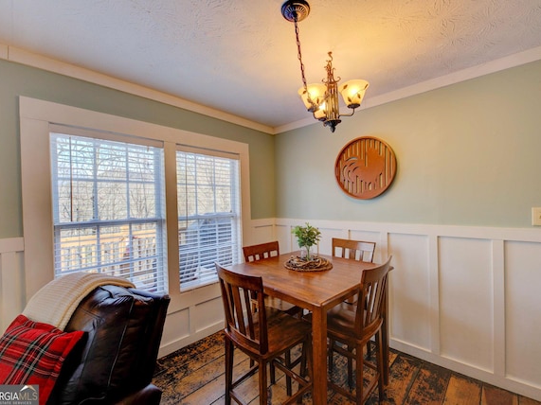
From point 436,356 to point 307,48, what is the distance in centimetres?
265

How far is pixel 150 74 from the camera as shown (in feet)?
6.55

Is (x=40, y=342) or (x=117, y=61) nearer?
(x=40, y=342)

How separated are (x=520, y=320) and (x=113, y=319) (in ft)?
8.43

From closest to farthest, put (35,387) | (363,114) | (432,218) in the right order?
(35,387)
(432,218)
(363,114)

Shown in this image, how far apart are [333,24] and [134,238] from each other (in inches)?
87.1

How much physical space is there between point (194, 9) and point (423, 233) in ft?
7.60

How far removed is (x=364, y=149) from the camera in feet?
7.99

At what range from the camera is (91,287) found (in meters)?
1.27

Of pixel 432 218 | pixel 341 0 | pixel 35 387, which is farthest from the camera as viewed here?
pixel 432 218

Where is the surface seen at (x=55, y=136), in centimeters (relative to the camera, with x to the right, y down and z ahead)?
(-155, -48, 185)

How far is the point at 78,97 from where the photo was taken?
75.5 inches

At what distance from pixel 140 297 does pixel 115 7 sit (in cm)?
150

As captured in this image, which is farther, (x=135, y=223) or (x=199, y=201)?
(x=199, y=201)

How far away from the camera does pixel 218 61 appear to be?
1802mm

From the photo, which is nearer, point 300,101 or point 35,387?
point 35,387

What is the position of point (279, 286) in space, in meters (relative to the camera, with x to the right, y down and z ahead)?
(0.07, 0.54, 1.58)

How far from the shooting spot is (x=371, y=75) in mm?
1989

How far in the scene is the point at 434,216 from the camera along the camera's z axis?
2.05m

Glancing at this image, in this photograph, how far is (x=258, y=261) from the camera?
7.32 feet

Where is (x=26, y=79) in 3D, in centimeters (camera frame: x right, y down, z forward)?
(-164, -83, 173)

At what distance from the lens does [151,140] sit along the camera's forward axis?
2.27 meters

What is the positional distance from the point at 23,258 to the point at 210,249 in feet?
4.70
